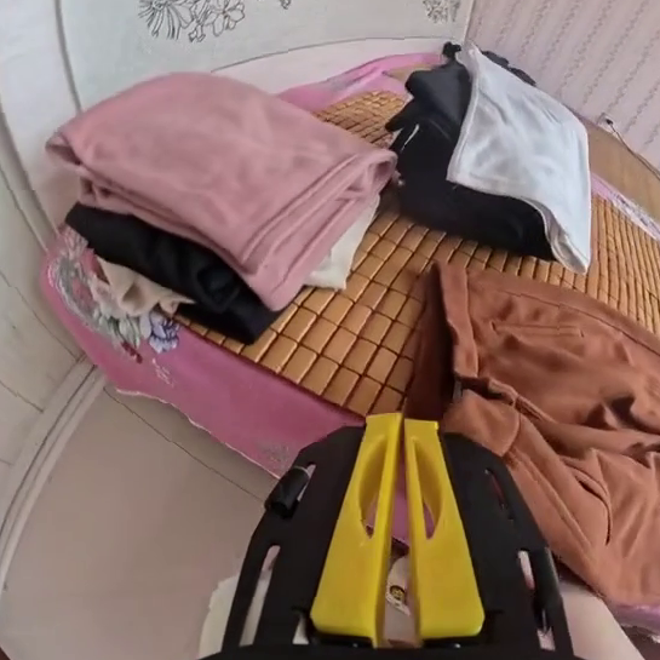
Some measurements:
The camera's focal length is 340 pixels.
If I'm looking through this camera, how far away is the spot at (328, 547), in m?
0.066 m
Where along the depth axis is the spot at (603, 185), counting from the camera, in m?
0.727 m
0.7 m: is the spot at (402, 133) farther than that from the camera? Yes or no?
no
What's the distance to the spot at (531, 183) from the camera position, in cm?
31.4 cm
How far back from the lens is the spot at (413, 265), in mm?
418 mm
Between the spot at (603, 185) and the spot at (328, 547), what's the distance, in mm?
1101 mm
